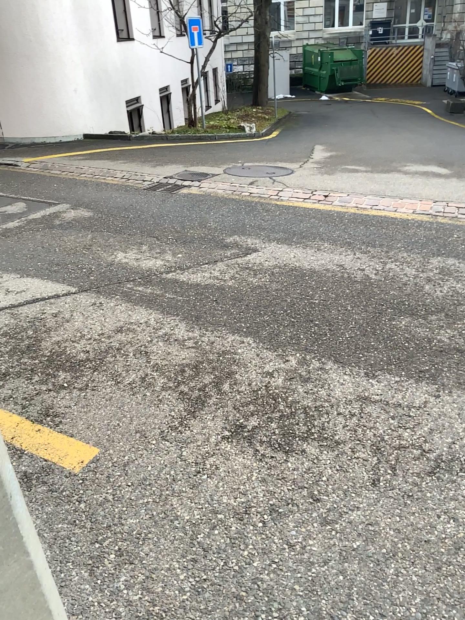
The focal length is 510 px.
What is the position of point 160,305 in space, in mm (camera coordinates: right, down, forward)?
(-488, 13, 3512)

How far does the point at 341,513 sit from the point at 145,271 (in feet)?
8.48

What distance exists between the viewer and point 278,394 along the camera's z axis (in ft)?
8.52

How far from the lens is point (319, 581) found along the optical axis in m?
1.70

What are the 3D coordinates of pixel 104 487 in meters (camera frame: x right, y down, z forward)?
(-0.51, 0.74, 2.07)

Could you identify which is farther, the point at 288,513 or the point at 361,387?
the point at 361,387

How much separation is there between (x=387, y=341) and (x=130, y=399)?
59.8 inches

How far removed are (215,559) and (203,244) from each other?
310cm

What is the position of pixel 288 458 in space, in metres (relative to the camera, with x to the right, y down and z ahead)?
(0.24, 0.66, 2.20)

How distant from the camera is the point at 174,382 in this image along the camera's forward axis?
270cm

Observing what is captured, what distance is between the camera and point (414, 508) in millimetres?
1947

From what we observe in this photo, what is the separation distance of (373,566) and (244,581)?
0.44m

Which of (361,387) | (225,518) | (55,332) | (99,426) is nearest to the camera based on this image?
(225,518)

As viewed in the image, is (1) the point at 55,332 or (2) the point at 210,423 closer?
(2) the point at 210,423

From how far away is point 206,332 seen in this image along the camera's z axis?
3.17 metres

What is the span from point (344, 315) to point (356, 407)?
0.96 meters

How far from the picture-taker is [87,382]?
2715 mm

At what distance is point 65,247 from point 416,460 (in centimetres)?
345

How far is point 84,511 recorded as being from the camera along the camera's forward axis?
196 centimetres

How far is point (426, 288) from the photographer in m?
3.67

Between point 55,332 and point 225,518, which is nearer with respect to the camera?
point 225,518

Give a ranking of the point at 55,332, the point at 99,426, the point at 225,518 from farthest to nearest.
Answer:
the point at 55,332 → the point at 99,426 → the point at 225,518

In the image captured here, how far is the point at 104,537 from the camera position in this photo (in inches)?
72.7
